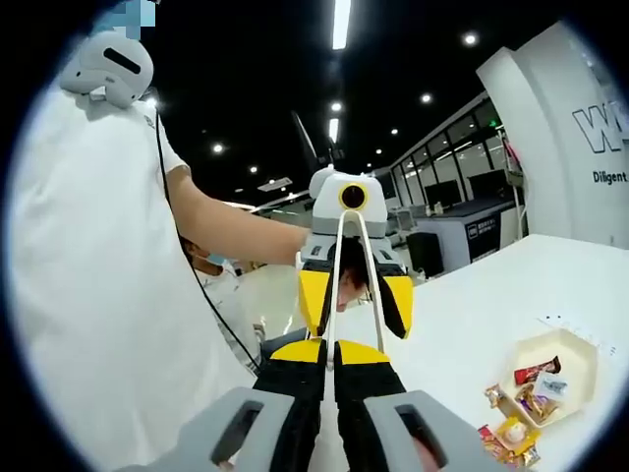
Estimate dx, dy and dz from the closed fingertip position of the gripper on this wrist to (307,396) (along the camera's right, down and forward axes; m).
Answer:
(-0.018, -0.002, -0.069)

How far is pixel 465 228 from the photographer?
1.830 metres

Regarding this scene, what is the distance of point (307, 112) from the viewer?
9.237 ft

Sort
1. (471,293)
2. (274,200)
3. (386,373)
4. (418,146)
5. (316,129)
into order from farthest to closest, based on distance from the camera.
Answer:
1. (274,200)
2. (418,146)
3. (316,129)
4. (471,293)
5. (386,373)

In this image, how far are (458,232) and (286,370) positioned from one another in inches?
93.80

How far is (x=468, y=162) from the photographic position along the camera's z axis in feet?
9.717

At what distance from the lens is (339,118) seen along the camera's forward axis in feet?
10.277

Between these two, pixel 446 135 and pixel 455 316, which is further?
pixel 446 135

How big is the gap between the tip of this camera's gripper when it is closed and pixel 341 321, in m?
0.556

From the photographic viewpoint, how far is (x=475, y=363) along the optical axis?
0.271 meters

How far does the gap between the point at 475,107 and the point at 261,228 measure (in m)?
3.723

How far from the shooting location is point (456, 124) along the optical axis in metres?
2.816

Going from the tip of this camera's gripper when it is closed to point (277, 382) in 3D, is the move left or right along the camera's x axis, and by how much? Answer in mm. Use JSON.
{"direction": "left", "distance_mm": 30}

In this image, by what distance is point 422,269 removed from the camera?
2606 mm

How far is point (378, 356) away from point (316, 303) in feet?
0.145

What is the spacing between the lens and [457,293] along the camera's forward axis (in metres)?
0.549

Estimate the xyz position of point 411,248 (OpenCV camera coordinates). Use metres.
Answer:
(1.222, 0.047, 2.816)

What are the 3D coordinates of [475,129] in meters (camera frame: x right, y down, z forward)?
(2.531, -1.969, 2.435)

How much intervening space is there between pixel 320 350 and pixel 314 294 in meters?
0.033

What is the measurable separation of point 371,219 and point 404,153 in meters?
5.539

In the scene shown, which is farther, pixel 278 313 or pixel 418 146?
pixel 418 146

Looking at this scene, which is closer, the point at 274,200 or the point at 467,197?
the point at 467,197

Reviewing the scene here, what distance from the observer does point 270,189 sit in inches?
198.47

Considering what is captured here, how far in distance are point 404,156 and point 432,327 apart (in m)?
5.413

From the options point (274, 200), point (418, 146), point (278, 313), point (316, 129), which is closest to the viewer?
point (278, 313)

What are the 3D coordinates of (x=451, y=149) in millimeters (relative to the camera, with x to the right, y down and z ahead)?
(2492, -1892, 3268)

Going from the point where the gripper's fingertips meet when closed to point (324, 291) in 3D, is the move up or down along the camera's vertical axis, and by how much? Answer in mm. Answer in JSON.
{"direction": "up", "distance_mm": 28}
